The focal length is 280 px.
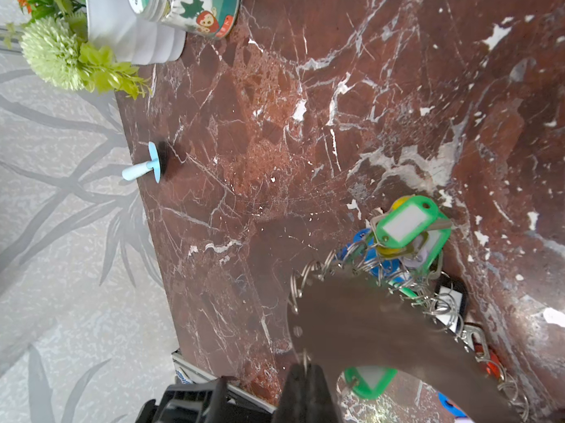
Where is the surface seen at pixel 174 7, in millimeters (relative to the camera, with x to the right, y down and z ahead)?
(-102, -183, 280)

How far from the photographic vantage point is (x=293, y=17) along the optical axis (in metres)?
0.256

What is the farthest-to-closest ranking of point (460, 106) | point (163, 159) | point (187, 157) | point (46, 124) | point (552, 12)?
point (46, 124) → point (163, 159) → point (187, 157) → point (460, 106) → point (552, 12)

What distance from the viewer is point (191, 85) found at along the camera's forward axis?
41.6 centimetres

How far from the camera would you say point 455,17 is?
6.46 inches

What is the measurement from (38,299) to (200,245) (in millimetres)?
398

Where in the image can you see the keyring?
(387,337)

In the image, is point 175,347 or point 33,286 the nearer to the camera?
point 33,286

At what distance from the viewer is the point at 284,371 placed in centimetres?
36.6

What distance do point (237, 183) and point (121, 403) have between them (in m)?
0.622

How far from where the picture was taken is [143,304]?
0.721m

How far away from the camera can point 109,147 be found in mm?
732

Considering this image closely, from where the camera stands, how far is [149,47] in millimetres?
376

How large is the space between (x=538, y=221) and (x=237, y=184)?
303mm

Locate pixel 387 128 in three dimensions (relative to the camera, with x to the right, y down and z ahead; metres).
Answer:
(0.081, -0.058, 0.207)

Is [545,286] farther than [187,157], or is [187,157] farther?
[187,157]

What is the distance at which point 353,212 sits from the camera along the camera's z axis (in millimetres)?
243

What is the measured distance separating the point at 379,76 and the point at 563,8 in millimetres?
100
